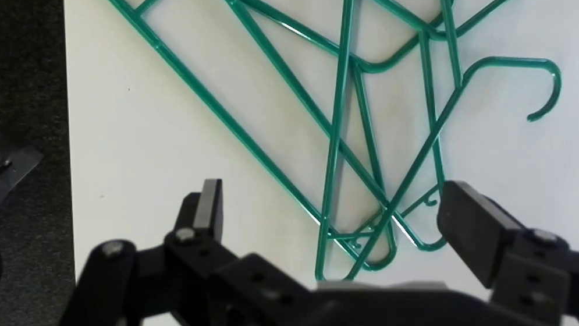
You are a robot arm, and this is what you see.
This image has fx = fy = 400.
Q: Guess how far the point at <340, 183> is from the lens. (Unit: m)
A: 0.396
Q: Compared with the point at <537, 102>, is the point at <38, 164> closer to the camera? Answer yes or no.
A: No
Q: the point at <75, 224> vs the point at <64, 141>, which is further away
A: point at <64, 141>
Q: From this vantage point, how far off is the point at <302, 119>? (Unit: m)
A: 0.359
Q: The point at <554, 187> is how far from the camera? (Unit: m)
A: 0.471
